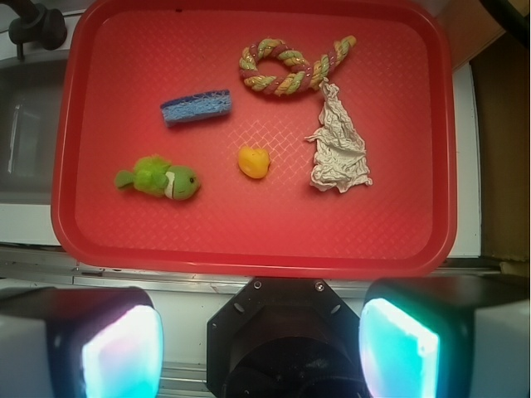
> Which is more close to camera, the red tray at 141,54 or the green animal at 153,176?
The green animal is nearer the lens.
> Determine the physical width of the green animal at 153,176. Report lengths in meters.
Approximately 0.035 meters.
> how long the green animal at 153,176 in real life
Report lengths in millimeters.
It's about 62 millimeters long.
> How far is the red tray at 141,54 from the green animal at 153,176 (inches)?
About 6.0 inches.
